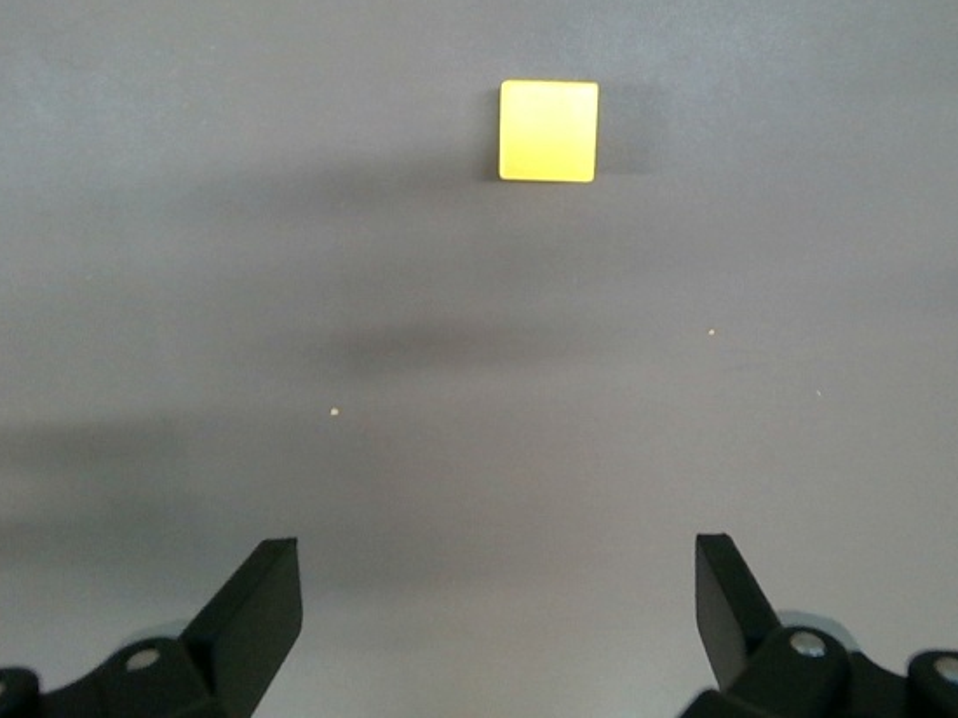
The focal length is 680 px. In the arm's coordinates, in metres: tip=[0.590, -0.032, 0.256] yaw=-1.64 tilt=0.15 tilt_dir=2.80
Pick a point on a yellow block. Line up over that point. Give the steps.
Yellow block: at (547, 117)
Where the gripper would land: (537, 290)
Error right in the picture ≈ 0.009 m
Error up in the picture ≈ 0.102 m
Picture right, in the arm's axes = (cos(yaw), sin(yaw)) = (cos(-1.64), sin(-1.64)) = (-0.069, -0.998)
Picture up, in the arm's axes = (-sin(yaw), cos(yaw)) = (0.998, -0.069)
Move = error right × picture right + error up × picture up = 0.009 × (-0.069, -0.998) + 0.102 × (0.998, -0.069) = (0.101, -0.016) m
Goal = tip + move = (0.590, -0.032) + (0.101, -0.016) = (0.691, -0.048) m
Length of the move = √(0.101² + (-0.016)²) = 0.102 m
Lined up already (within 0.02 m)? 0.102 ≥ 0.02, so no
